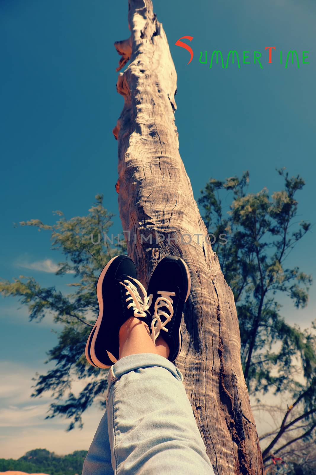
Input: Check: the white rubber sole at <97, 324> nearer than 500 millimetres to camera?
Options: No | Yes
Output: No
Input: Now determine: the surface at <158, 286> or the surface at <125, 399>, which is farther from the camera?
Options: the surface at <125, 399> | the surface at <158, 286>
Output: the surface at <158, 286>
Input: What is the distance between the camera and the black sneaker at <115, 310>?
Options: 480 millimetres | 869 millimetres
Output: 869 millimetres
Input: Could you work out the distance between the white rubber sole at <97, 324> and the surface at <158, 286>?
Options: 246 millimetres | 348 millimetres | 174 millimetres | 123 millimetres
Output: 174 millimetres
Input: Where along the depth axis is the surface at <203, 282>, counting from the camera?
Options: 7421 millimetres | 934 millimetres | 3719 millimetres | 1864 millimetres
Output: 934 millimetres
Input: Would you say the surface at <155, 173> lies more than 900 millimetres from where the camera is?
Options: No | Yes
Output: Yes
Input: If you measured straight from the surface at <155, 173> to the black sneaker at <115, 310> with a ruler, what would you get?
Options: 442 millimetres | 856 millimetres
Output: 442 millimetres
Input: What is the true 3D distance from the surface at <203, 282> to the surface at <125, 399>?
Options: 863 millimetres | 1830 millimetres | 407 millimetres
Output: 407 millimetres
